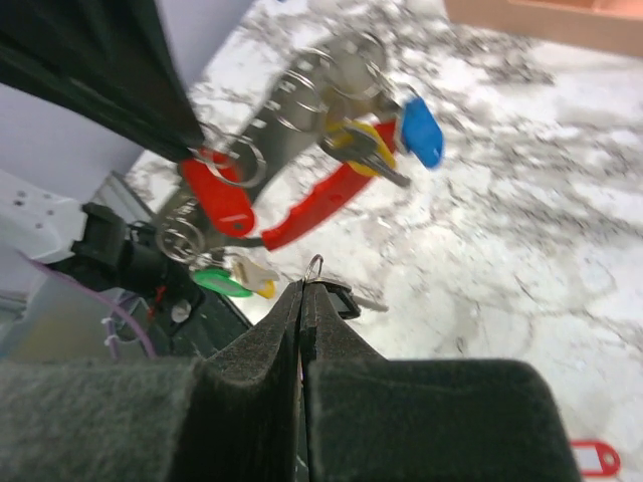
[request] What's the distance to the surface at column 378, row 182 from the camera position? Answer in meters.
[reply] 0.432 metres
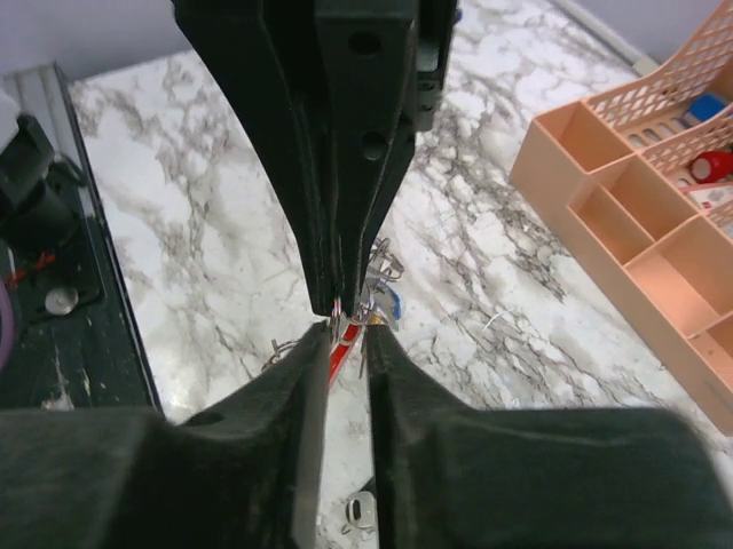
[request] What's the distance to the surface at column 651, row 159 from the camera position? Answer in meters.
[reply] 0.452 metres
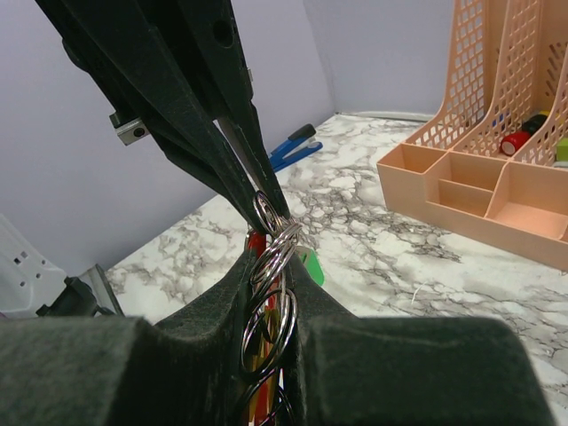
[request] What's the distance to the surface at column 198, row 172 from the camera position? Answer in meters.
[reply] 0.178 metres
